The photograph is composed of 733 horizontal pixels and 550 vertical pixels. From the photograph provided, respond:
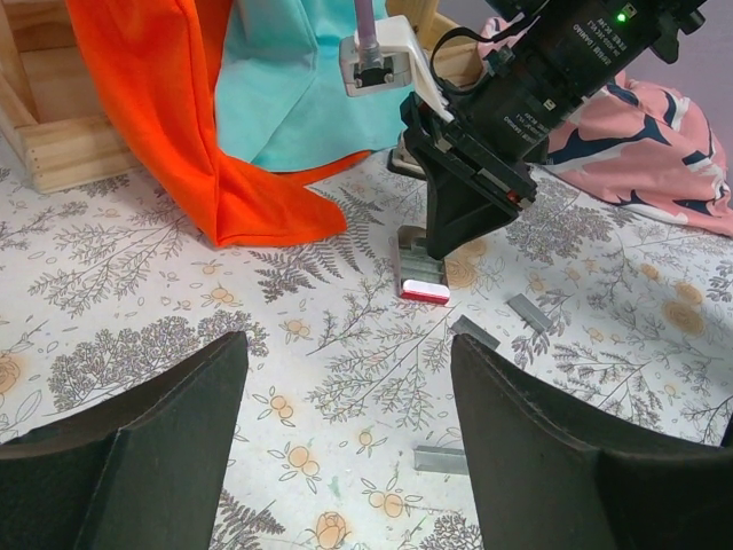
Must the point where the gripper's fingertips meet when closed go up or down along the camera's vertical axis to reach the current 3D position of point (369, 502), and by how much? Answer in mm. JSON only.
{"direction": "down", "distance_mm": 109}

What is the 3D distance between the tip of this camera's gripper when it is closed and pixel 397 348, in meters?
0.211

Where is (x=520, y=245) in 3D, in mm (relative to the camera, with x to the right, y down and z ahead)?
(146, -28, 470)

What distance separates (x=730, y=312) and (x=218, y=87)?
522mm

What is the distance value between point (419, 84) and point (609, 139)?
0.319 metres

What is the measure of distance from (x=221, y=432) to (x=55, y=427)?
1.84 inches

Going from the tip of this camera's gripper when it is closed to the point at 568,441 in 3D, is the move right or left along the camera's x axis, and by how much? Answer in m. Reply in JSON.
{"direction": "right", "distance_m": 0.034}

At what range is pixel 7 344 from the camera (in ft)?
0.956

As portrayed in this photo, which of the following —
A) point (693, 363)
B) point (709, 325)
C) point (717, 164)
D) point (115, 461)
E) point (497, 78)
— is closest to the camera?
point (115, 461)

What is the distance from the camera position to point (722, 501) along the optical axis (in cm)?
4.5

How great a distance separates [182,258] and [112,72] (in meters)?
0.133

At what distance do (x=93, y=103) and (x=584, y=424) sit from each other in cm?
52.3

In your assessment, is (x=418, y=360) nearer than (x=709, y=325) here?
Yes

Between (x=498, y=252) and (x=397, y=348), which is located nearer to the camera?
(x=397, y=348)

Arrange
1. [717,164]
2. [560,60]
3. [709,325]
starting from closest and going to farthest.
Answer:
[560,60] → [709,325] → [717,164]

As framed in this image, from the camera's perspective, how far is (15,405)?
10.59 inches

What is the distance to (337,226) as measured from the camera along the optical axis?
41.9 cm

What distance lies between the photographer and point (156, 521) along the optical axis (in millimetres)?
81

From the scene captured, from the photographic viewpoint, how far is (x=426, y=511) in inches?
11.06

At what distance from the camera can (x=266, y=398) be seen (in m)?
0.306

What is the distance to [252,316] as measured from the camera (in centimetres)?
34.6

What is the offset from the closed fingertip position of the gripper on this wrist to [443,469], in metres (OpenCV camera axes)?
(0.052, 0.099, 0.152)

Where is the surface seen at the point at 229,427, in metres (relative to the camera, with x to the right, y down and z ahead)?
(-0.036, 0.041, 0.129)

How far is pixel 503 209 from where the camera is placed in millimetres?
346

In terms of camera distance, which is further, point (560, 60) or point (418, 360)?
point (418, 360)

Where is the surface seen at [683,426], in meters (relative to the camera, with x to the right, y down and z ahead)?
(0.235, 0.113, 0.365)

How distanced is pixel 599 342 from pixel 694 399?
0.265 feet
